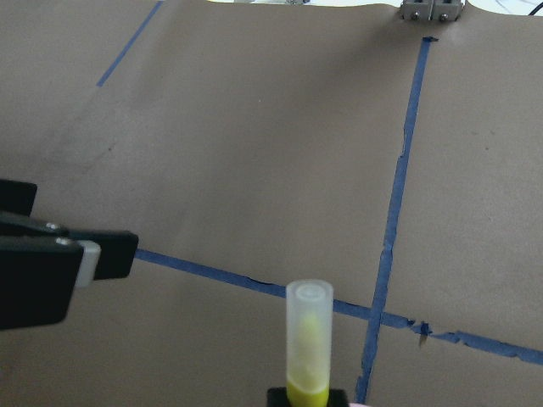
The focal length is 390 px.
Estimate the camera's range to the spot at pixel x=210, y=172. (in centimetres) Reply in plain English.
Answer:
The spot at pixel x=210, y=172 has a depth from the camera of 41 cm.
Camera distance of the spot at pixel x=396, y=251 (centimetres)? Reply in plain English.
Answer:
The spot at pixel x=396, y=251 appears at a camera distance of 33 cm.
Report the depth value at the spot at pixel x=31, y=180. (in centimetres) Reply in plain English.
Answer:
The camera sees the spot at pixel x=31, y=180 at a depth of 45 cm.
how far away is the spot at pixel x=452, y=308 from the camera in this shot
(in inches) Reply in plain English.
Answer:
In this image, the depth of the spot at pixel x=452, y=308 is roughly 12 in.
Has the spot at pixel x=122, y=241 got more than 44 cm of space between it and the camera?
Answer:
no
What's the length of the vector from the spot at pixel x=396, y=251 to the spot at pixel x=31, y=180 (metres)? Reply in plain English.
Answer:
A straight line from the spot at pixel x=396, y=251 to the spot at pixel x=31, y=180 would be 0.40 m long.
